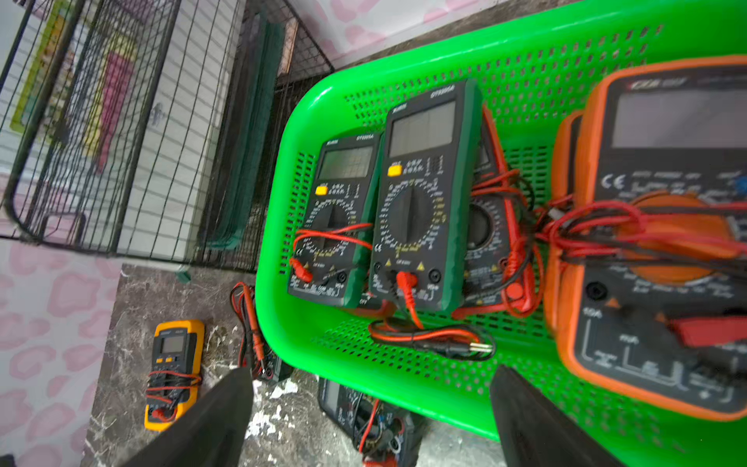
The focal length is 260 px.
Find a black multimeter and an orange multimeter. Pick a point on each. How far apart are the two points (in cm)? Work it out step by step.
Black multimeter: pixel (432, 138), depth ≈ 21.1 cm
Orange multimeter: pixel (662, 137), depth ≈ 14.3 cm
Offset in the image plane ≈ 11.3 cm
Depth offset = 21.1 - 14.3 = 6.8 cm
Total distance = sqrt(offset in the image plane^2 + depth offset^2) = sqrt(11.3^2 + 6.8^2) = 13.2 cm
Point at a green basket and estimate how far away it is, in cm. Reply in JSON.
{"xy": [538, 60], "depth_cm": 20.1}
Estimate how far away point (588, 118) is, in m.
0.17
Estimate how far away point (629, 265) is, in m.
0.14
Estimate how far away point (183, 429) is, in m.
0.07
